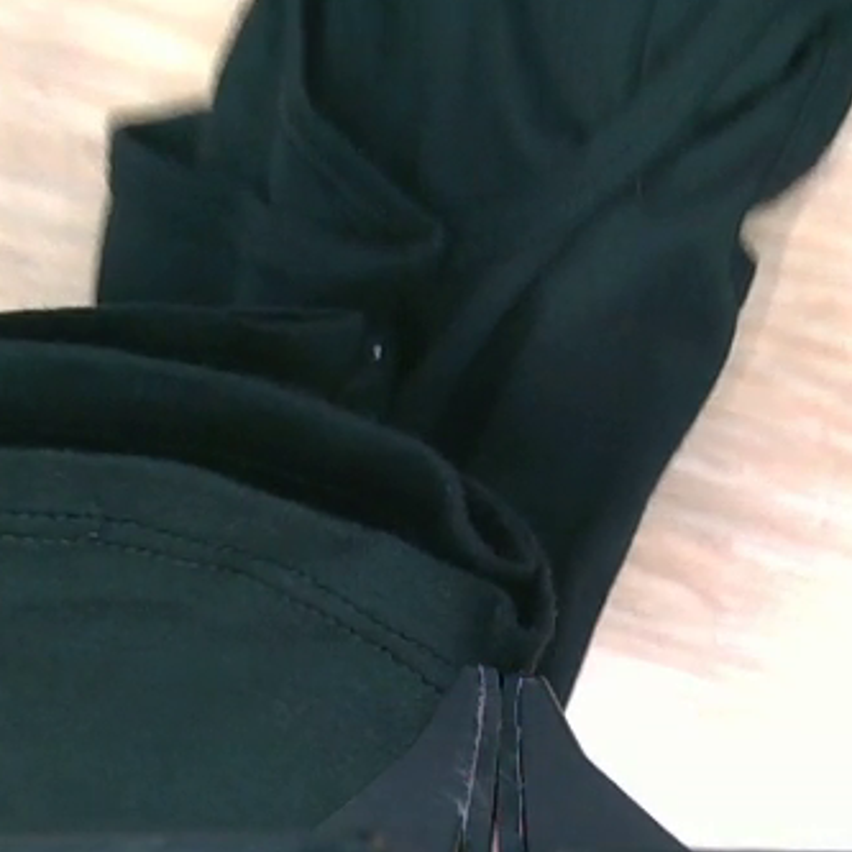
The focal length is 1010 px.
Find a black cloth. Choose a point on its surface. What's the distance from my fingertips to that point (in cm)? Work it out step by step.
Where the fingertips would meet: pixel (499, 695), depth: about 14.9 cm
Black cloth: pixel (505, 165), depth: about 24.6 cm
Forward = object depth - fingertip depth = 24.6 - 14.9 = 9.7 cm
Right of the fingertips: about 0.0 cm
Down from the fingertips: about -11.9 cm
Straight-line distance = sqrt(forward^2 + right^2 + down^2) = sqrt(9.7^2 + 0.0^2 + (-11.9)^2) = 15.4 cm
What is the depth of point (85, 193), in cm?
27.4
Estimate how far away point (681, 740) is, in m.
0.265
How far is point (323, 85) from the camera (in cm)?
24.7
